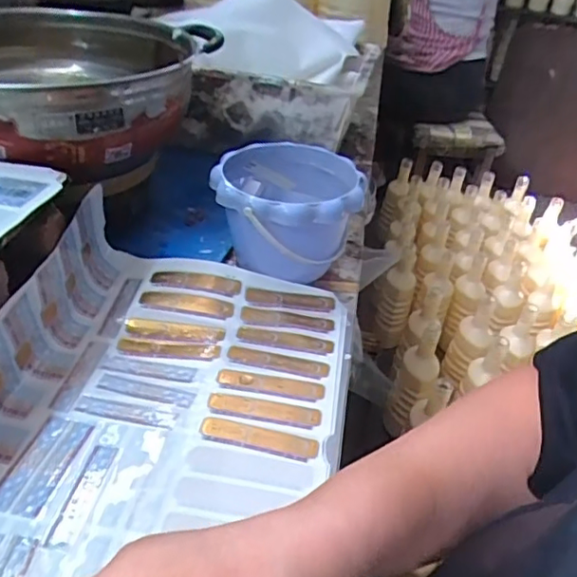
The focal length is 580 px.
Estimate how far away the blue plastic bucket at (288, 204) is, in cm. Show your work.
Opposite edges: (209, 184), (367, 185)
Physical size ~ 16.8 cm
Size in pixels = sqrt((367 - 209)**2 + (185 - 184)**2) = 158 px
Distance from the camera = focal length * physical size / size in pixels = 580 * 16.8 / 158 = 61.7 cm
